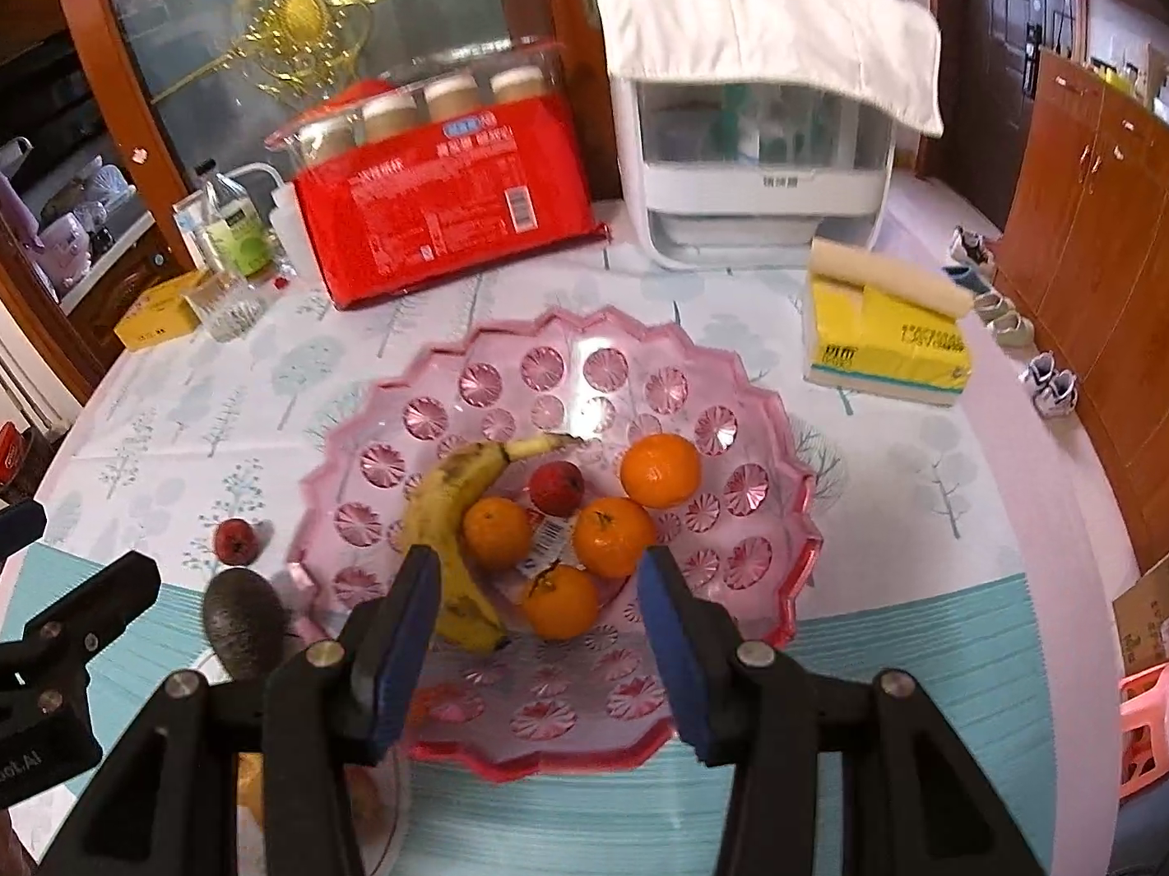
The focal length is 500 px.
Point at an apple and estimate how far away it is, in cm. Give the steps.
Pixel: (557, 488)
Endpoints: (528, 488), (584, 488)
Size in the image = 584 − 528 = 56 px
True size ≈ 3.3 cm
Depth = focal length × true size ÷ size in the image = 500 × 3.3 ÷ 56 = 29.5 cm
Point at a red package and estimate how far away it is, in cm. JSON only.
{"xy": [429, 202], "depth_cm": 44.3}
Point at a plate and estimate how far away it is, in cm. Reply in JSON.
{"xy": [584, 703], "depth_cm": 19.9}
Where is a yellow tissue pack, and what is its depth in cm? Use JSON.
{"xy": [867, 340], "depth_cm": 29.6}
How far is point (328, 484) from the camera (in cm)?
27.9
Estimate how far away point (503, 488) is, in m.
0.310
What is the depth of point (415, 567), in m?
0.107
